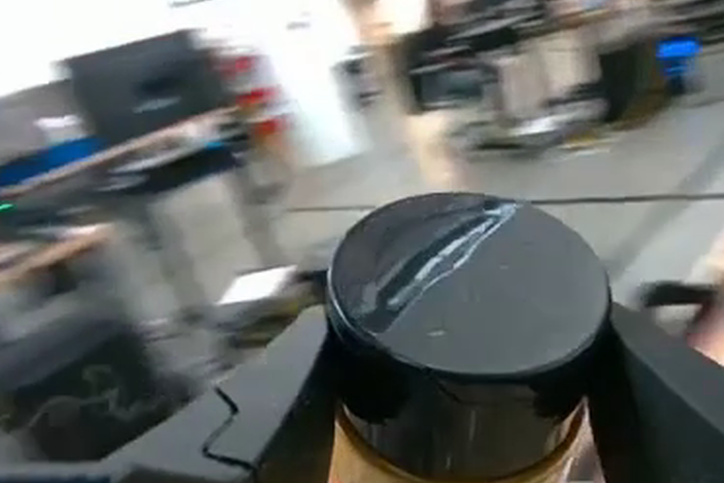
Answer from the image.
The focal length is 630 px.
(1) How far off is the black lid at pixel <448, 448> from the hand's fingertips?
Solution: The black lid at pixel <448, 448> is located 2.4 cm from the end effector's fingertips.
